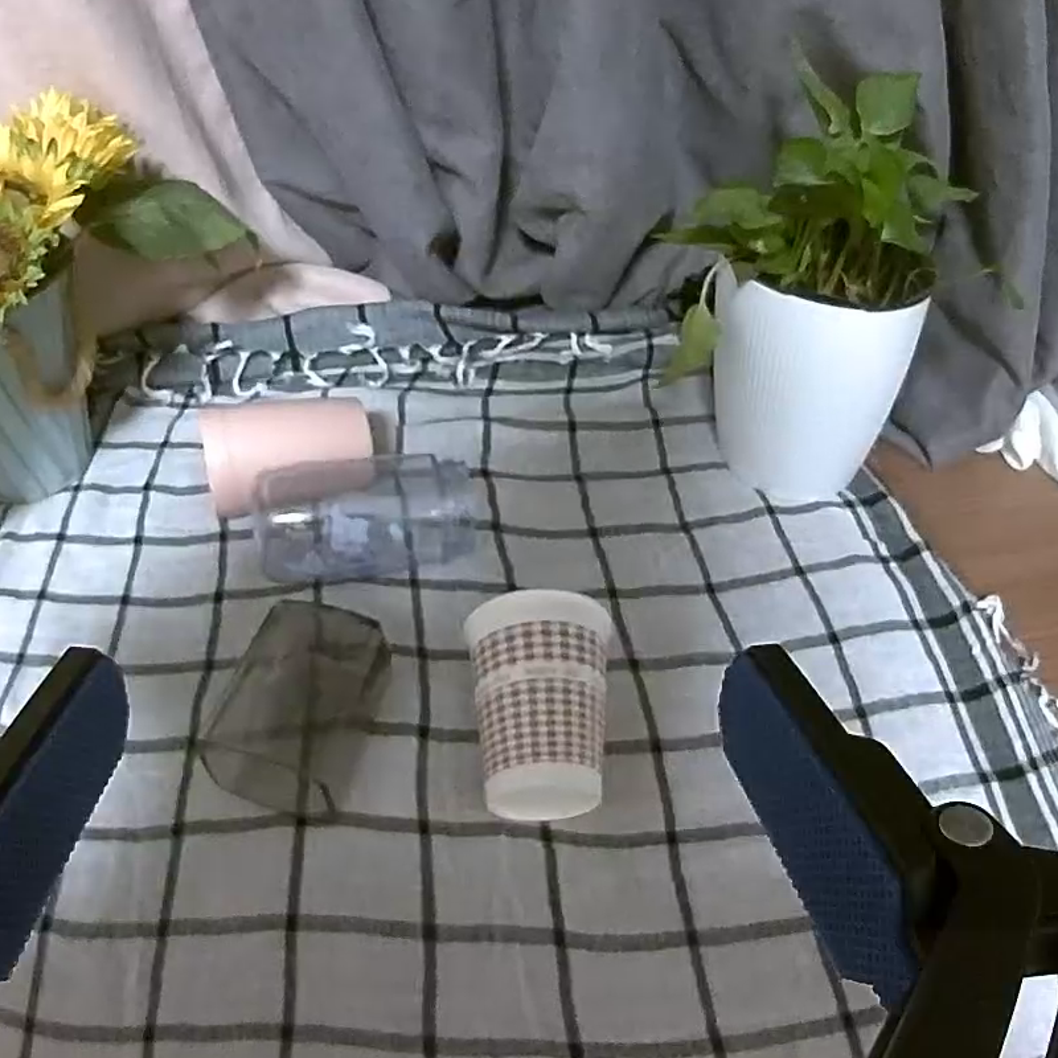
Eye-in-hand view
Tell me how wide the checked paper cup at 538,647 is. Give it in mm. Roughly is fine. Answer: Around 57 millimeters, I'd say.
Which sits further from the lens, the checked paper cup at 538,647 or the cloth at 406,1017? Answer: Looks like the checked paper cup.
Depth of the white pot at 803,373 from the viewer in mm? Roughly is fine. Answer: Somewhere near 433 millimeters.
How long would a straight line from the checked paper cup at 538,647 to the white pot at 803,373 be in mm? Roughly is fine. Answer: Roughly 227 millimeters.
